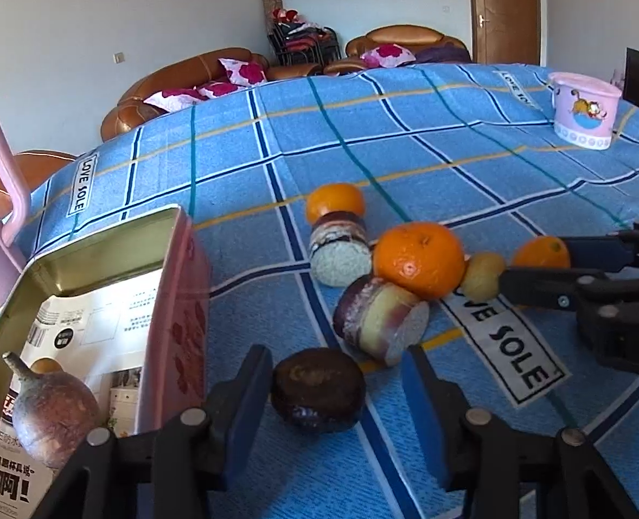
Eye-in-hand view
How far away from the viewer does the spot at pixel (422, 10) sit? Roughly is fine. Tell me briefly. Maybe 296 cm.
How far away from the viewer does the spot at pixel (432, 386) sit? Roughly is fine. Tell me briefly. Maybe 8 cm.
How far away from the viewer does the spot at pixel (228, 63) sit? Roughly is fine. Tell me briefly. Maybe 263 cm.
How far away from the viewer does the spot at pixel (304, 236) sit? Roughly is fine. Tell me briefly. Maybe 22 cm.
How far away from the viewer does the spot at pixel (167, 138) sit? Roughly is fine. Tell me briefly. Maybe 35 cm.
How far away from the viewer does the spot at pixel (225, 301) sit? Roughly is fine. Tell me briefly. Maybe 19 cm.
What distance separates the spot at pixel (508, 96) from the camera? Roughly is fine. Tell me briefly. The spot at pixel (508, 96) sits about 38 cm away.
